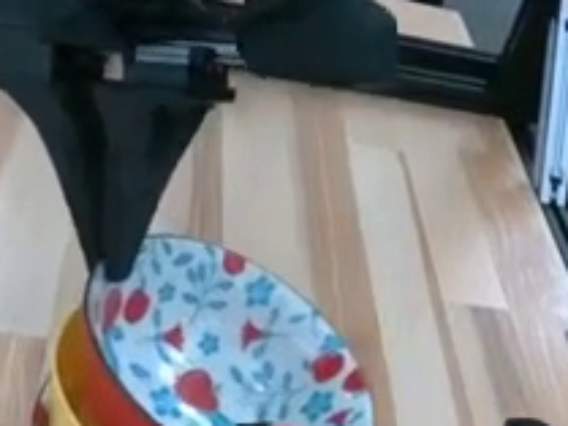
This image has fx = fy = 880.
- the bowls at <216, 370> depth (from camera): 36.7 centimetres
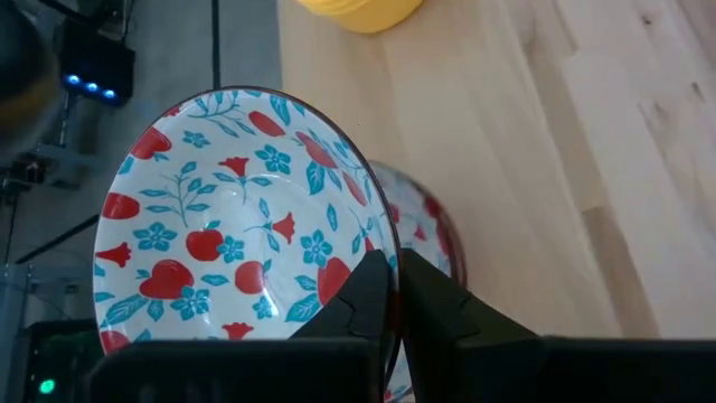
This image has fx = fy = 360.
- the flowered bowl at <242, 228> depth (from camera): 15.0 centimetres
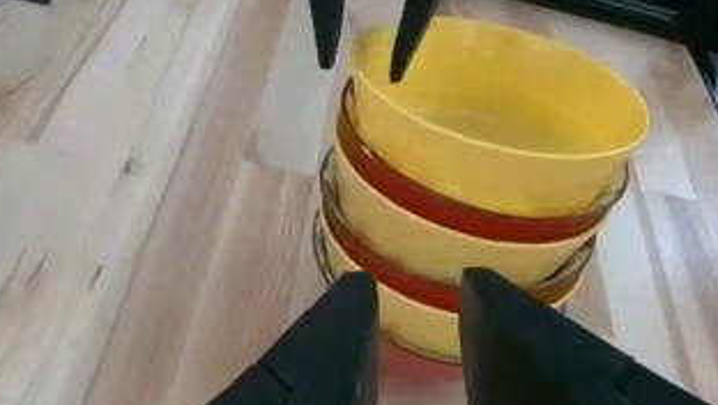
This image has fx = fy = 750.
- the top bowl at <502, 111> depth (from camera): 33.5 centimetres
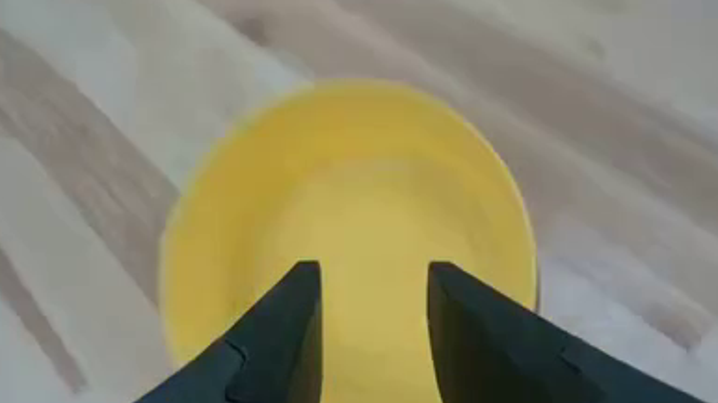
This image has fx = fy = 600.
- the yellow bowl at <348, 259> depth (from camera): 23.2 centimetres
